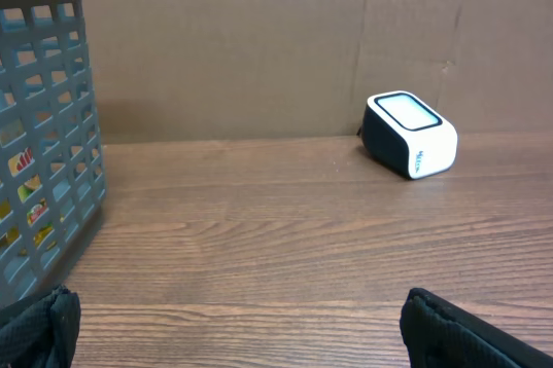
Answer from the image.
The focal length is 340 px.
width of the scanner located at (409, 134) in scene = 15 cm
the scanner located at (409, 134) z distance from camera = 45 cm
